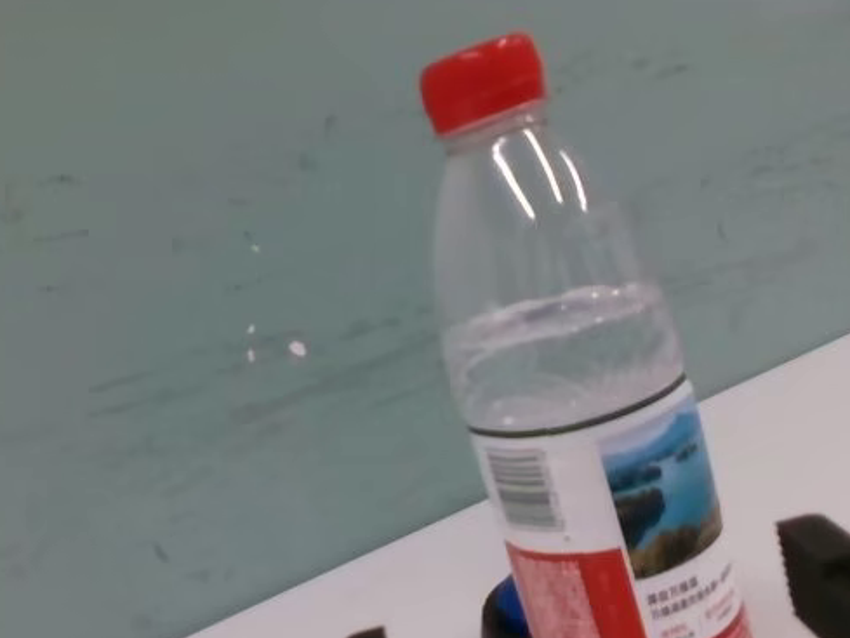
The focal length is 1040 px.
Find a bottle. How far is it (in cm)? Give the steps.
Location: (560, 345)
Opposite edges: (459, 406), (677, 341)
Size in the image = sqrt((677 - 459)**2 + (406 - 341)**2) = 227 px
Actual size ~ 6.3 cm
Distance = focal length * actual size / size in the image = 1040 * 6.3 / 227 = 28.9 cm
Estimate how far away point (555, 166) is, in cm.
28.5
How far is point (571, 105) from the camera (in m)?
0.622
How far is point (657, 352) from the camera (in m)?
0.283
